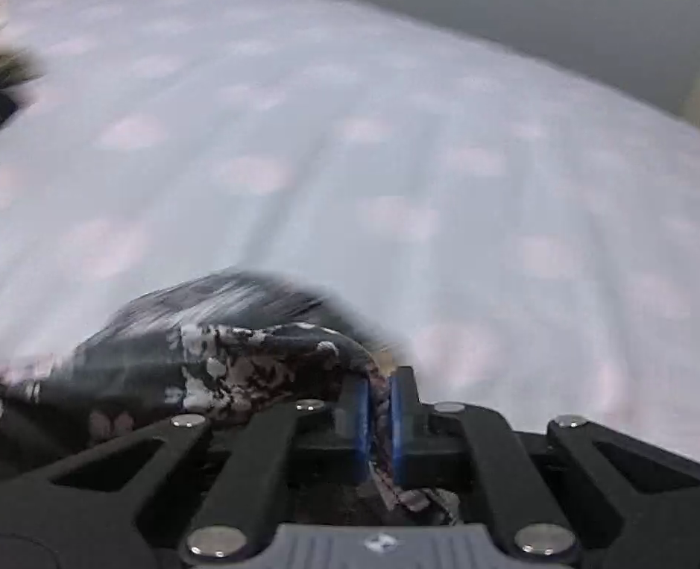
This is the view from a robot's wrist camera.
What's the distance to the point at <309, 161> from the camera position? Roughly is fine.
0.57 m
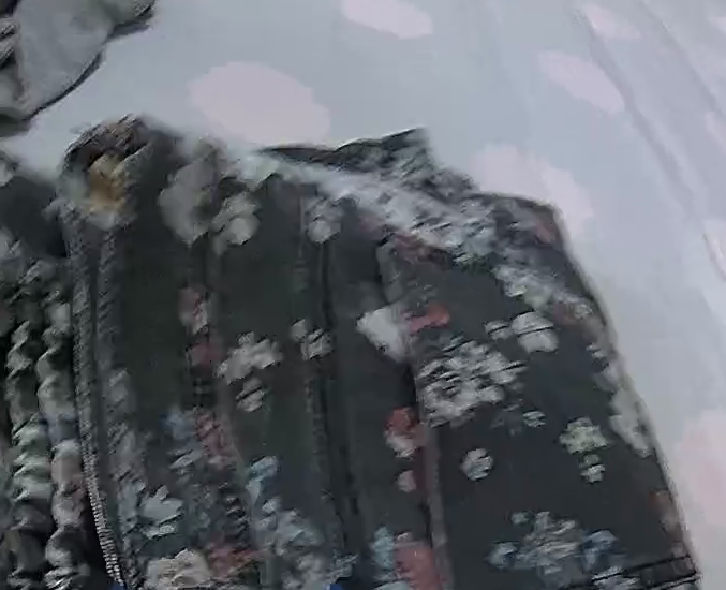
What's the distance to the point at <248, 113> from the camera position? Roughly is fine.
0.38 m
